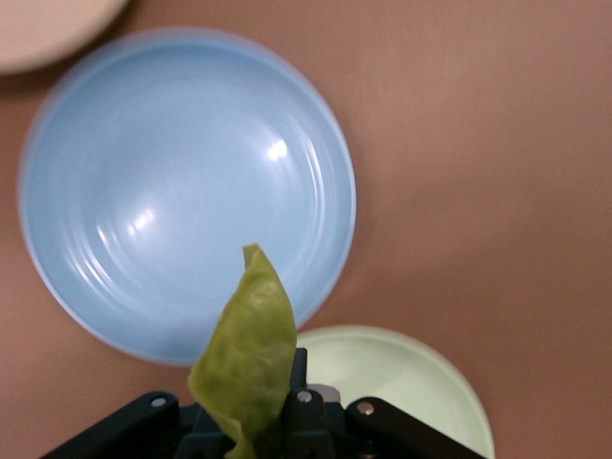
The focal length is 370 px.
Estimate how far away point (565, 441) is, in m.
0.274
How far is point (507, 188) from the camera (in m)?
0.262
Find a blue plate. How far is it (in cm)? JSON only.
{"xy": [182, 148], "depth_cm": 24.1}
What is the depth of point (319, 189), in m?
0.241
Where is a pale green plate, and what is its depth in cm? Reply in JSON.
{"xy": [361, 360], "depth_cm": 25.0}
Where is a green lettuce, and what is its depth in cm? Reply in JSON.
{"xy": [239, 380], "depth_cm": 10.2}
